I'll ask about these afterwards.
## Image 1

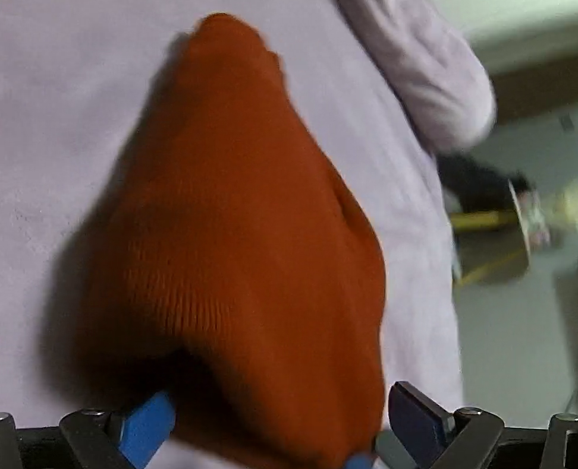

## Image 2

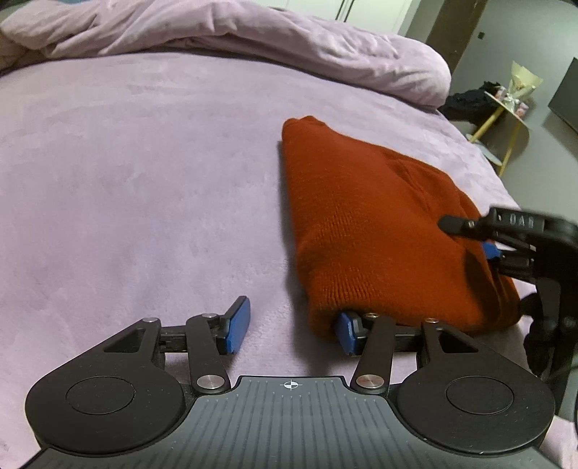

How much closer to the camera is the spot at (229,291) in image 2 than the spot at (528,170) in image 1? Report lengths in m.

2.45 metres

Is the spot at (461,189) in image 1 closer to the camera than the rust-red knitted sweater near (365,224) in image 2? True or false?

false

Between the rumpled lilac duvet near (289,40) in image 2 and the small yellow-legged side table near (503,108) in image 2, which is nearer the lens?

the rumpled lilac duvet

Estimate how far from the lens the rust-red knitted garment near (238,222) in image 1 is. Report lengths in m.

0.16 metres

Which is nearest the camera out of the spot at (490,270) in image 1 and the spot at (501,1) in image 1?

the spot at (501,1) in image 1

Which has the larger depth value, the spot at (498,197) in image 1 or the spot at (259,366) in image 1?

the spot at (498,197) in image 1

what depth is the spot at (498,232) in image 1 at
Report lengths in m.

2.34 metres

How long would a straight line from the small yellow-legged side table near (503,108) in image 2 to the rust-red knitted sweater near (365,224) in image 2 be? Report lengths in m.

2.13 metres

